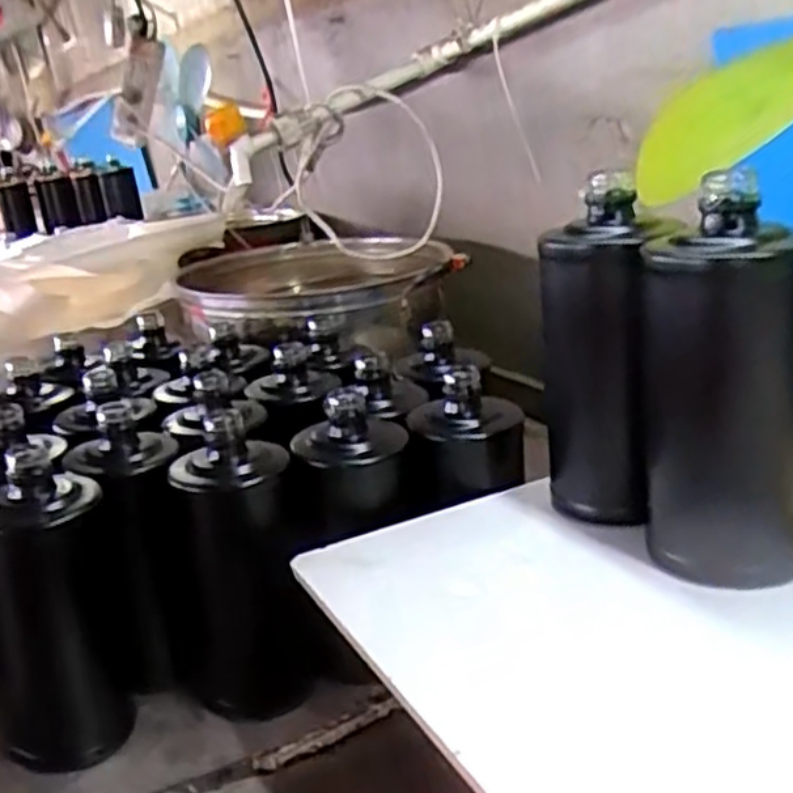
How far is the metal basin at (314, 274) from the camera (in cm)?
100.6
